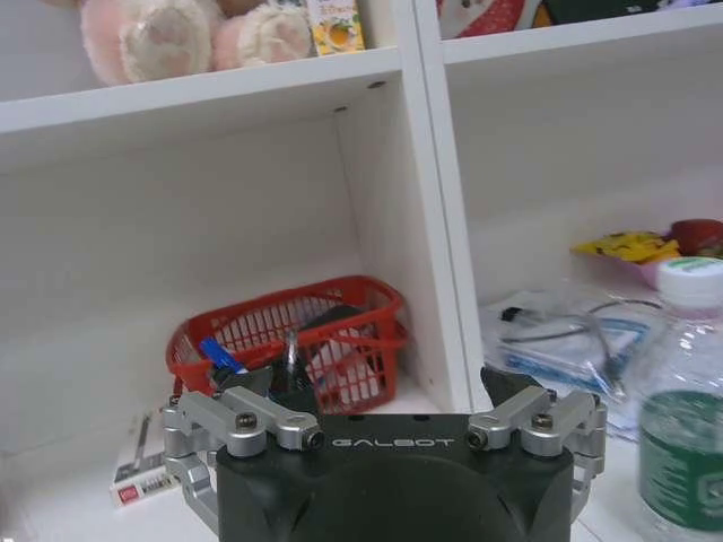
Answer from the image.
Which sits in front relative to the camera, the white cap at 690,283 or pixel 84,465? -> white cap at 690,283
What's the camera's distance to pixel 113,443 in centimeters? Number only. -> 52.2
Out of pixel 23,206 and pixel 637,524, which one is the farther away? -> pixel 23,206
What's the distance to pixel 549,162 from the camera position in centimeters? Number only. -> 67.7
